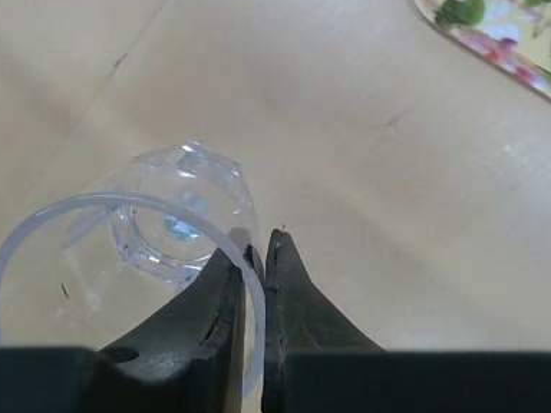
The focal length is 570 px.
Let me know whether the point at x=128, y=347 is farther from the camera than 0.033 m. Yes.
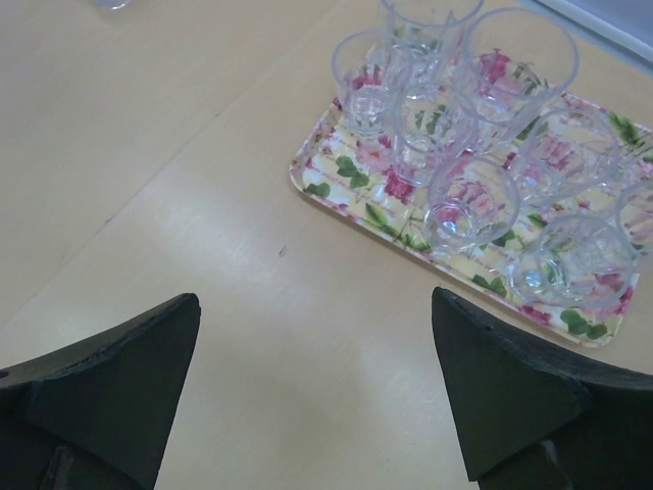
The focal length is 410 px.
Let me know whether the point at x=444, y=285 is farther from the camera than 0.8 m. No.
